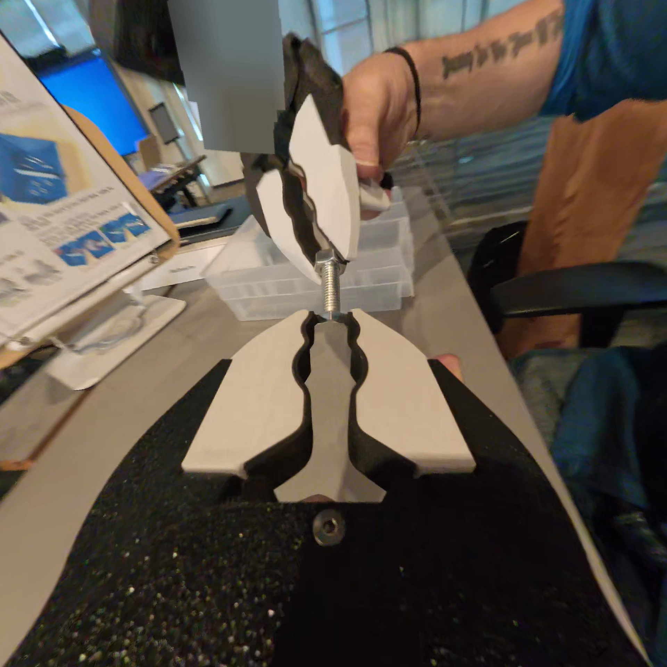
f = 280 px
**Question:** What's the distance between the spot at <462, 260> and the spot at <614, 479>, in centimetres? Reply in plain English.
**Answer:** The Euclidean distance from the spot at <462, 260> to the spot at <614, 479> measures 167.6 centimetres.

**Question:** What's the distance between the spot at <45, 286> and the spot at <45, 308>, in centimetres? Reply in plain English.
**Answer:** The Euclidean distance from the spot at <45, 286> to the spot at <45, 308> measures 3.0 centimetres.

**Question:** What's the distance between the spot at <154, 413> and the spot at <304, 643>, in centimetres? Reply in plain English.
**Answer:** The Euclidean distance from the spot at <154, 413> to the spot at <304, 643> measures 40.9 centimetres.

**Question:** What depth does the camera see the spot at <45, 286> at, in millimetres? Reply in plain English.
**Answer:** From the lens, the spot at <45, 286> is about 371 millimetres away.

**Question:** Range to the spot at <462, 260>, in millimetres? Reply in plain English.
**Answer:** The estimated depth of the spot at <462, 260> from the camera is 1787 millimetres.

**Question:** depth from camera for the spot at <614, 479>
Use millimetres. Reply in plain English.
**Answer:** The spot at <614, 479> is at a depth of 319 millimetres.

